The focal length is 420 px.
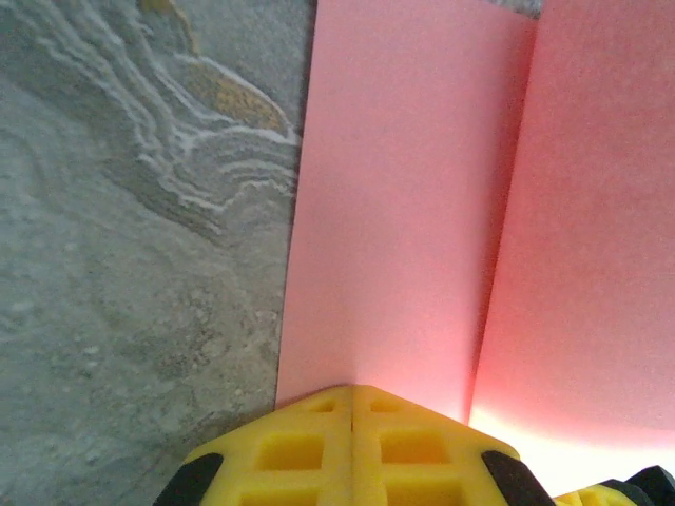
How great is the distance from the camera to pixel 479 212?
0.09 metres

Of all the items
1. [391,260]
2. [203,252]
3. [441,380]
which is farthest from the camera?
[441,380]

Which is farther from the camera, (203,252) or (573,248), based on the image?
(573,248)

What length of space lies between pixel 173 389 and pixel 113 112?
44 millimetres

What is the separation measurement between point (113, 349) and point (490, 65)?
3.18 inches

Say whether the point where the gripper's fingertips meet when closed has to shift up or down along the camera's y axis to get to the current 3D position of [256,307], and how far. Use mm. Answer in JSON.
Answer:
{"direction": "up", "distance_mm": 26}

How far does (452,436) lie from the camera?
6.7cm

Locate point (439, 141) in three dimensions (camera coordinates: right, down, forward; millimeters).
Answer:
(18, -21, 78)

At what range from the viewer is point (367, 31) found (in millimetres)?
62

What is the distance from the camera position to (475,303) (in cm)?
10.3

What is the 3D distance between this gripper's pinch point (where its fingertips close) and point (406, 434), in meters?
0.03

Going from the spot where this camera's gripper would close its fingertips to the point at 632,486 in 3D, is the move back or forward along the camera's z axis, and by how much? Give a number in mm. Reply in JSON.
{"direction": "forward", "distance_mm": 70}

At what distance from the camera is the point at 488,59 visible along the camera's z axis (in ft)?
0.25

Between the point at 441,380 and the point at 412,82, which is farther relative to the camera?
the point at 441,380

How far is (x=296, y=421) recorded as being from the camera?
0.241 ft

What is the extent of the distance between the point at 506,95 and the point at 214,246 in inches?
2.53

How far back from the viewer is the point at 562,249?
86 millimetres

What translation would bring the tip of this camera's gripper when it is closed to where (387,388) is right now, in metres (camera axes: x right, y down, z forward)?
(0.009, -0.003, 0.006)

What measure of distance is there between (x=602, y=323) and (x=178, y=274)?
8.0 centimetres

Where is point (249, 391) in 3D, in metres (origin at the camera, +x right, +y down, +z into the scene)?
(-0.017, 0.026, 0.077)

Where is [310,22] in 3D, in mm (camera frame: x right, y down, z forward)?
(-4, -32, 57)

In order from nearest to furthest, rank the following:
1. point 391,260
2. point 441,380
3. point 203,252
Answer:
point 203,252
point 391,260
point 441,380

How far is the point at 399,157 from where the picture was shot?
0.242ft

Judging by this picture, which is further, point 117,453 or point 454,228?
point 454,228

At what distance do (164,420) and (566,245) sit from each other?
8.4cm

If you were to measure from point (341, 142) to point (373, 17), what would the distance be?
0.02 m

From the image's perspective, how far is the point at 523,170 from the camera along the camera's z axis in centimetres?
9.0
